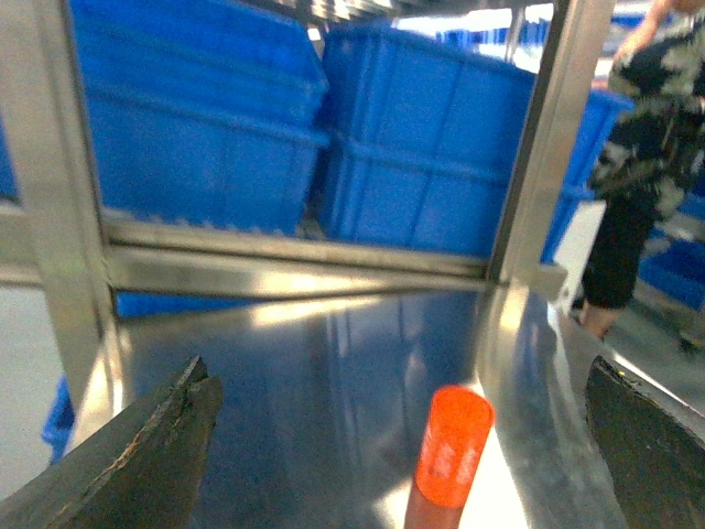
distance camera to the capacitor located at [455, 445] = 32.2 cm
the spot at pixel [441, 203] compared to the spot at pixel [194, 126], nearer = the spot at pixel [194, 126]
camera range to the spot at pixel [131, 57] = 55.5 cm
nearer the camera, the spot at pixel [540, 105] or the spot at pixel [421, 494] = the spot at pixel [421, 494]
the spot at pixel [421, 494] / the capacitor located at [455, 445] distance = 7.5 cm
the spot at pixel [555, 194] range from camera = 68.2 cm
